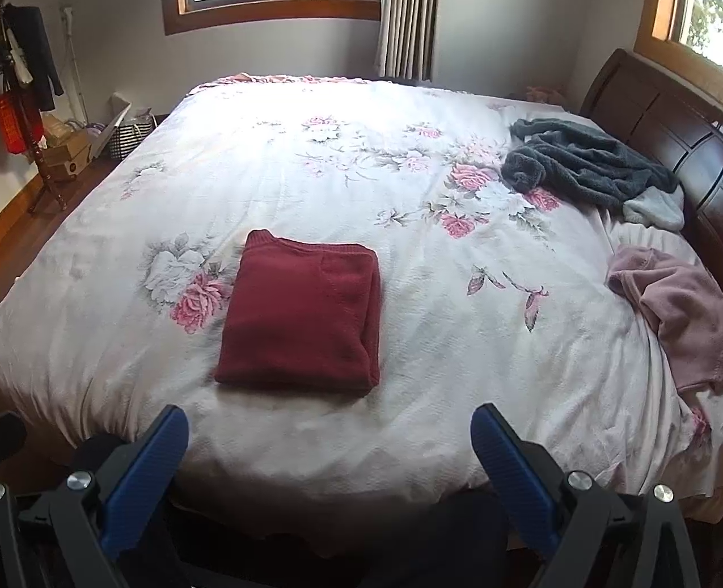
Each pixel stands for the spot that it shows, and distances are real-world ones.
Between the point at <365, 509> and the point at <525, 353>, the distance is 366 millimeters.
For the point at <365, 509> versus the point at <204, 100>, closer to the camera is the point at <365, 509>.
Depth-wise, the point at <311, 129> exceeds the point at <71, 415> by 683 millimeters.
